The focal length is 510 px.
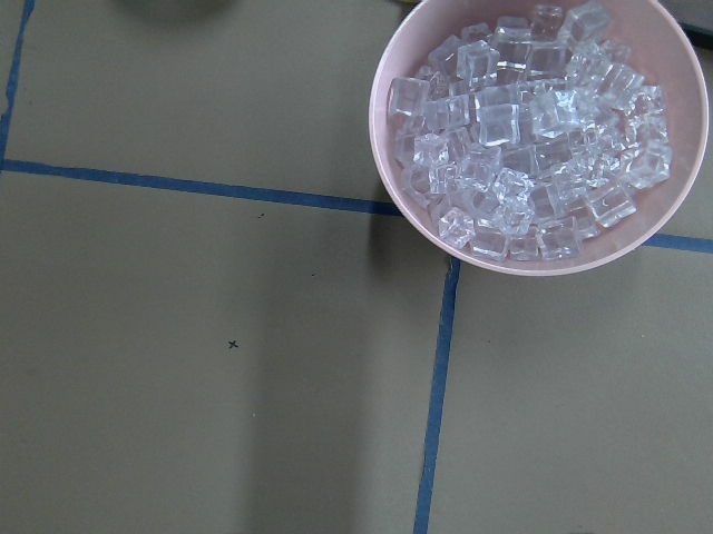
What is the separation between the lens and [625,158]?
13.52 inches

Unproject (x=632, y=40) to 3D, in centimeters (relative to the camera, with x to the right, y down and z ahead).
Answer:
(18.3, -15.0, 34.2)

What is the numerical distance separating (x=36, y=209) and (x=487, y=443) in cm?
42.5

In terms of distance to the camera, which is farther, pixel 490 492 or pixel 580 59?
pixel 490 492

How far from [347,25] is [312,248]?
192 millimetres

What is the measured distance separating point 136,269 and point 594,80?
379mm

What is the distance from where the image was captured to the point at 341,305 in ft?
1.365

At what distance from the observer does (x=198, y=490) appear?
1.357 ft

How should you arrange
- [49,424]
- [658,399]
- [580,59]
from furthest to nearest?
[49,424], [658,399], [580,59]

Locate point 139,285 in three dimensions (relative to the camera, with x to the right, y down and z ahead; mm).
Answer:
(-183, 17, 433)

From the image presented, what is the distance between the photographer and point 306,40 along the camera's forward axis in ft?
1.435

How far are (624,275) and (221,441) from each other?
1.129 ft

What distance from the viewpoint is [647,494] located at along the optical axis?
38.4cm

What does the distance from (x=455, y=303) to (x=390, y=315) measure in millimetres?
52

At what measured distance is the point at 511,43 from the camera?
35.4cm

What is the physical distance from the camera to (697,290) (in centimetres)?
39.3

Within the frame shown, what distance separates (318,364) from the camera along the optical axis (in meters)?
0.414

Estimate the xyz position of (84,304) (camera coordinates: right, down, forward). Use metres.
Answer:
(-0.232, 0.033, 0.436)

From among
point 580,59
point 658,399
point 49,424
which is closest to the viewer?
point 580,59

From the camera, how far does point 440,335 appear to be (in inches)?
16.02

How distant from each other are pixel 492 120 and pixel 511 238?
0.081 metres

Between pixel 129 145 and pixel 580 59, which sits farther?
pixel 129 145

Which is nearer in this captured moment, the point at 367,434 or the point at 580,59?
the point at 580,59
